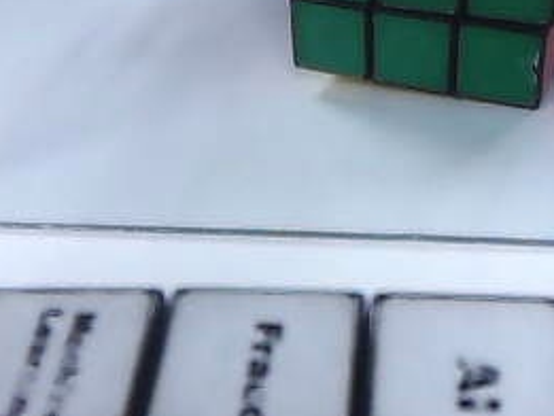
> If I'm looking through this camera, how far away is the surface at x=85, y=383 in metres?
0.088m
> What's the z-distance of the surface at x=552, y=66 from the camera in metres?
0.182m
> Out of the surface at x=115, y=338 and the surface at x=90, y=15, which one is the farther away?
the surface at x=90, y=15
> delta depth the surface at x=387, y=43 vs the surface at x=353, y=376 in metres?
0.100m
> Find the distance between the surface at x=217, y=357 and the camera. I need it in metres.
0.089m
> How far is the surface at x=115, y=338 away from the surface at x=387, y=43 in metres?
0.111m
